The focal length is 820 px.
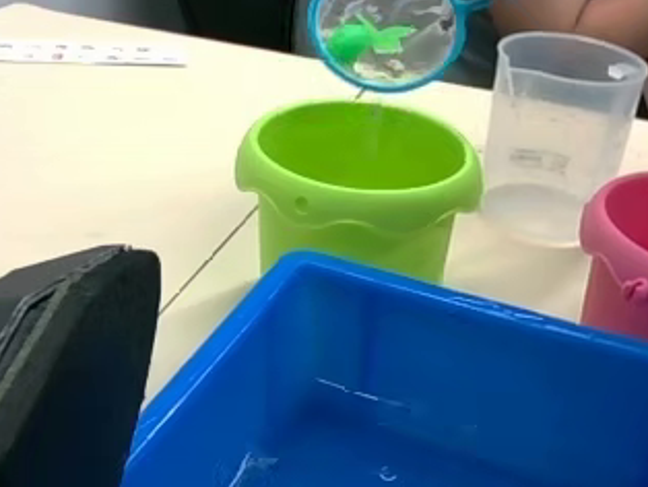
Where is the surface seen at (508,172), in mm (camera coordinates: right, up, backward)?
(117, 46, -514)

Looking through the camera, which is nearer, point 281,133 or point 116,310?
point 116,310

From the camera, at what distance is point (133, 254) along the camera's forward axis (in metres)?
0.094

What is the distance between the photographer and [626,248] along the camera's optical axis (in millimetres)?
334

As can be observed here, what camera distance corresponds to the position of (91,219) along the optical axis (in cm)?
50.6

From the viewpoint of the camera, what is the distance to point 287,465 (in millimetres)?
322

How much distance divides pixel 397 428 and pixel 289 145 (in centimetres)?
17.1

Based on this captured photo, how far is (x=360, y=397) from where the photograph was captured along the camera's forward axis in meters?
0.319

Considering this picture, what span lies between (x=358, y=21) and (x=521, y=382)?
19.2 centimetres

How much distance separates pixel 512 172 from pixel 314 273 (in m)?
0.239

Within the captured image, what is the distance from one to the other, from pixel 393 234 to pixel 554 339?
96 mm

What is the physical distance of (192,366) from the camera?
0.269 metres

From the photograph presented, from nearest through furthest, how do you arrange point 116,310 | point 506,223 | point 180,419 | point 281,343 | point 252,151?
point 116,310 < point 180,419 < point 281,343 < point 252,151 < point 506,223

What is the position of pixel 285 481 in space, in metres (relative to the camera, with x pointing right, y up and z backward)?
(-0.015, -0.092, -0.318)

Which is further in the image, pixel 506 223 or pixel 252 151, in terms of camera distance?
pixel 506 223

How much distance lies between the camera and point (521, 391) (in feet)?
0.961

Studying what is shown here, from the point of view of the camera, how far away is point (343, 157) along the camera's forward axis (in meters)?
0.440

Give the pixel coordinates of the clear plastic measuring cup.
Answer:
(566,135)
